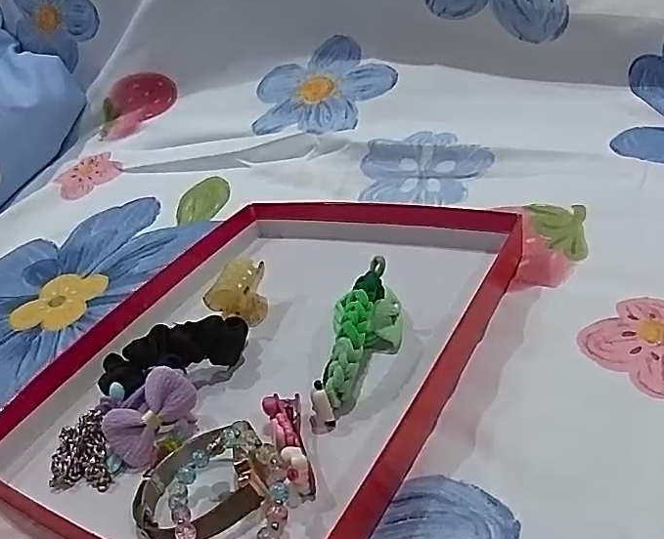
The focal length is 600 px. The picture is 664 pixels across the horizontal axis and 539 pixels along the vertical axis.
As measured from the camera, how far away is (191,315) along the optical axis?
0.374 metres

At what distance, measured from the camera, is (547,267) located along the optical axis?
351 millimetres

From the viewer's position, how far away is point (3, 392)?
1.112 feet

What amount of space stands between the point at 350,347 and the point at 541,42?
15.44 inches

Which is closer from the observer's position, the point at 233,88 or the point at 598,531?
the point at 598,531

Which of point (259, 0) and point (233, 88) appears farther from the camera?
point (233, 88)

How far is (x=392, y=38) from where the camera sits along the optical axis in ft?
1.850

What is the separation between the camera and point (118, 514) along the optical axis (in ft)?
0.780

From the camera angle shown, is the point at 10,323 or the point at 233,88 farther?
the point at 233,88

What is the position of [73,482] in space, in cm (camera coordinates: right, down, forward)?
(-12.7, 10.1, 26.2)

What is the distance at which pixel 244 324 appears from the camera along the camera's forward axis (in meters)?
0.329

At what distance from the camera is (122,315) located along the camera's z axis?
36.0cm

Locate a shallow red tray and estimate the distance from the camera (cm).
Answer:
[386, 476], 21.1 cm

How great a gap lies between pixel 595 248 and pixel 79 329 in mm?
342

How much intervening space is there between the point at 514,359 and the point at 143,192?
410mm

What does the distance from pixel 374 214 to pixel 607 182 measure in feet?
0.580

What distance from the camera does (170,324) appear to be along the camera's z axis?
0.368 m

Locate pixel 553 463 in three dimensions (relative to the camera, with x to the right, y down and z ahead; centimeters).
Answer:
(9.0, 7.4, 21.9)
